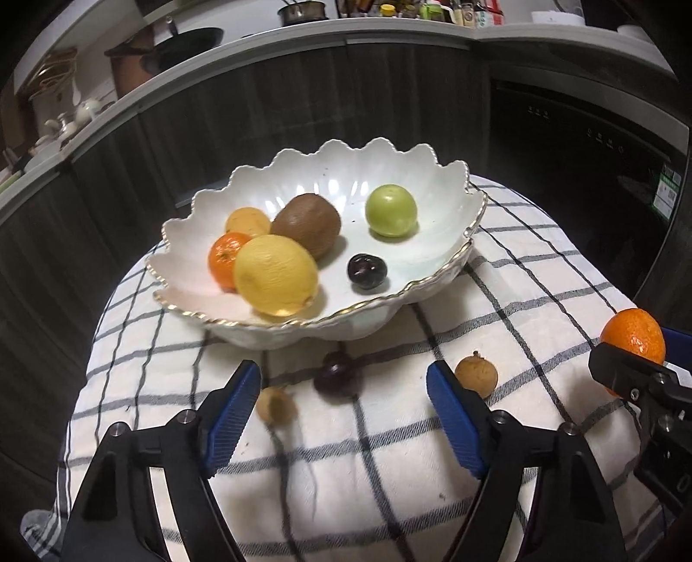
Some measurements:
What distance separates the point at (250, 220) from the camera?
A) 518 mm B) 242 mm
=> B) 242 mm
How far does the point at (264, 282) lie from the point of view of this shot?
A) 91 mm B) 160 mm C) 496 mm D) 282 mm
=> B) 160 mm
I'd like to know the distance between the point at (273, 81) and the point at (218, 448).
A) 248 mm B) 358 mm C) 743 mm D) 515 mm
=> C) 743 mm
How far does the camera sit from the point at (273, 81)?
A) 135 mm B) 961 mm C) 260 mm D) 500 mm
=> D) 500 mm
